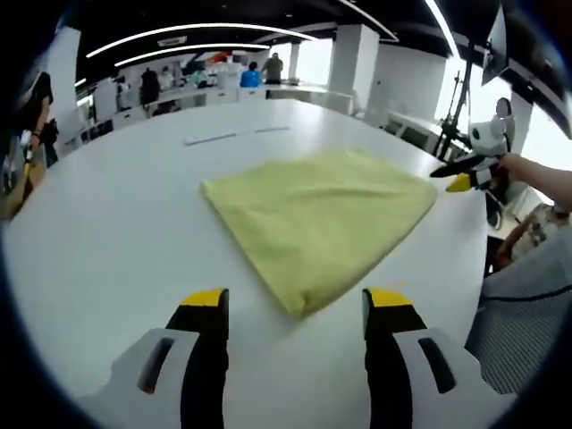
* **depth to the yellow garment seen at x=317, y=219:** 21.5cm
* **line length the surface at x=171, y=132 to the yellow garment seen at x=317, y=219:** 52.1cm
* **depth to the surface at x=405, y=70:** 307.7cm
* **the surface at x=152, y=147 to the surface at x=156, y=233 depth separation:** 19.2cm
